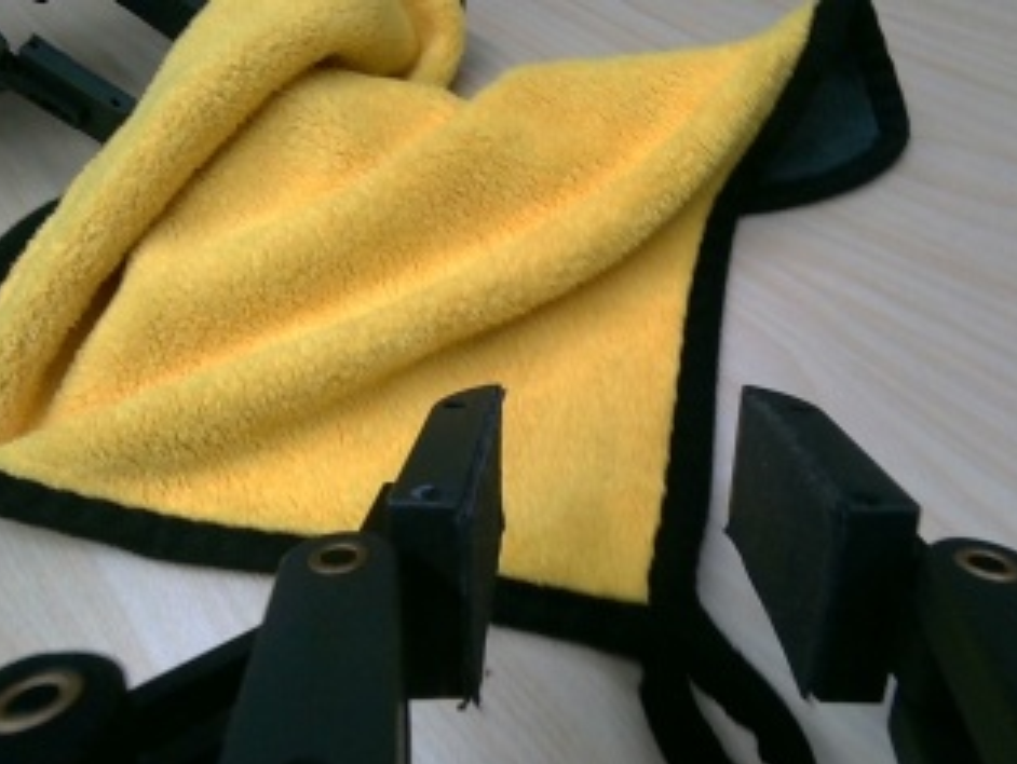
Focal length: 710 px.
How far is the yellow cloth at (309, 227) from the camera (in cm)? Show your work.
Real size ~ 16.9 cm
Edge pixels: (74, 184), (686, 298)
Apparent size = sqrt((686 - 74)**2 + (298 - 184)**2) = 623 px
Depth = focal length * real size / apparent size = 710 * 16.9 / 623 = 19.3 cm
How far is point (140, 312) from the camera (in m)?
0.18
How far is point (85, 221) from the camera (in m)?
0.18
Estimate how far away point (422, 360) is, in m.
0.18
